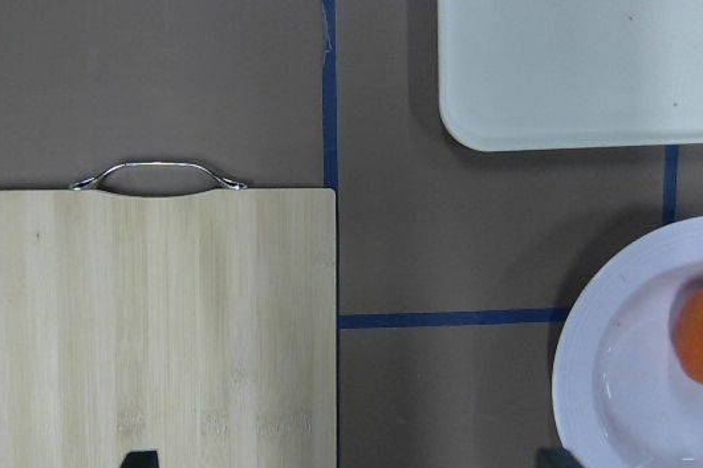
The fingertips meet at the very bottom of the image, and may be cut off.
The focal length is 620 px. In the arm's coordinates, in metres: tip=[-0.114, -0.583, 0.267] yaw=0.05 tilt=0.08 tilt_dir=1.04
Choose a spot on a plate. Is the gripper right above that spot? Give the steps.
Plate: pixel (637, 422)
Where the gripper would land: (297, 312)
Gap right in the image ≈ 0.240 m
Gap up in the image ≈ -0.086 m
Image right, in the arm's axes = (cos(yaw), sin(yaw)) = (cos(0.05), sin(0.05)) = (0.999, 0.050)
Image up, in the arm's axes = (-sin(yaw), cos(yaw)) = (-0.050, 0.999)
Move = gap right × image right + gap up × image up = 0.240 × (0.999, 0.050) + (-0.086) × (-0.050, 0.999) = (0.244, -0.074) m
Target = tip + move = (-0.114, -0.583) + (0.244, -0.074) = (0.130, -0.657) m
Length of the move = √(0.244² + (-0.074)²) = 0.255 m
Lined up (within 0.02 m)? 0.255 ≥ 0.02, so no
